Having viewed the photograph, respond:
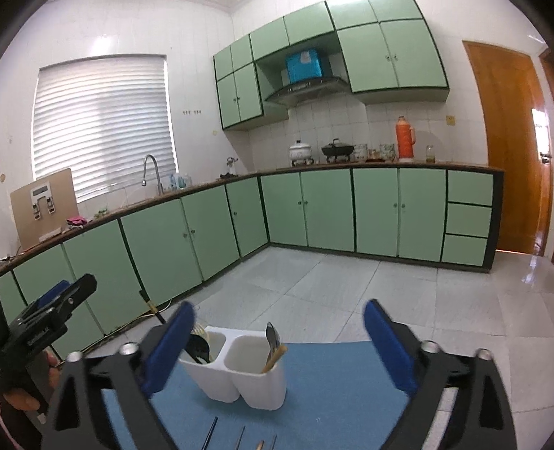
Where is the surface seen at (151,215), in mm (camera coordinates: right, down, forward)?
(-843, -74, 1321)

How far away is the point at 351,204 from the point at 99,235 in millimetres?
1795

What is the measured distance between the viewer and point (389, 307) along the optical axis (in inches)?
43.64

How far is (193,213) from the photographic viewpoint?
1584mm

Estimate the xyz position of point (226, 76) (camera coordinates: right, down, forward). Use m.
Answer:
(-0.578, -1.710, 2.088)

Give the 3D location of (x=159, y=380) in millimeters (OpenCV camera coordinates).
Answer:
(-49, 63, 65)

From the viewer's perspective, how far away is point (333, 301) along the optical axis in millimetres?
1282

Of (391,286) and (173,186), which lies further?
(173,186)

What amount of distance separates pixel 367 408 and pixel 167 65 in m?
2.799

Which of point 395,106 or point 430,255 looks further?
point 395,106

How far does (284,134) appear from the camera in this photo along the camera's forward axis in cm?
243.3

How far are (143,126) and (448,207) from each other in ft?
8.464

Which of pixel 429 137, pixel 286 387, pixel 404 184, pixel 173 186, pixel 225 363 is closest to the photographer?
pixel 225 363

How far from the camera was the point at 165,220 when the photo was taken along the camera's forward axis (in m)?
1.405

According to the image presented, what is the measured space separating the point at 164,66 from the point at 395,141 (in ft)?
8.000

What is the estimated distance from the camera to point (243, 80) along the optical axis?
1.976m

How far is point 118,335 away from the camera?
43.20 inches

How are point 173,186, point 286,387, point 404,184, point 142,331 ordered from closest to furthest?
point 286,387 < point 142,331 < point 404,184 < point 173,186

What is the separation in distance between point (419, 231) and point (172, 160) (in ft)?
7.346

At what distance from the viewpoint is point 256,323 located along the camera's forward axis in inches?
47.23

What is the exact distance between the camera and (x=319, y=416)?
0.774 ft

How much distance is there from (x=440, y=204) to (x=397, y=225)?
0.375 m

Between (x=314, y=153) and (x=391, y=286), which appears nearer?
(x=391, y=286)
